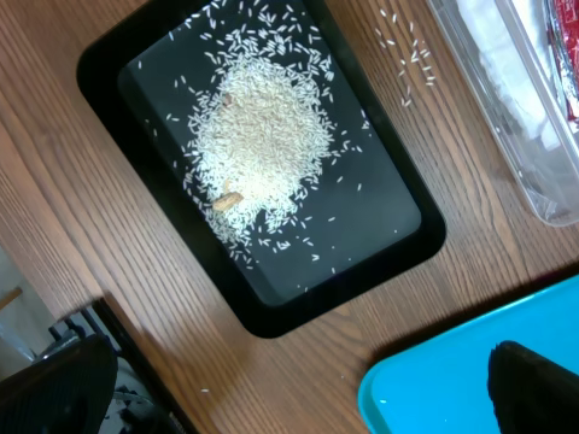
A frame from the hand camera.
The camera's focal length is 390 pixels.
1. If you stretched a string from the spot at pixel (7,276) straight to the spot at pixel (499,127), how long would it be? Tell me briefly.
It's about 1583 millimetres.
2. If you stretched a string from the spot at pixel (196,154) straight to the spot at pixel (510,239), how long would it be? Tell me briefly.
It's about 285 millimetres.
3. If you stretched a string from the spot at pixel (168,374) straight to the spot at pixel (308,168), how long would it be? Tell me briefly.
It's about 254 millimetres.
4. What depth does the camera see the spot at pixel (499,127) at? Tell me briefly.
That's 310 millimetres.
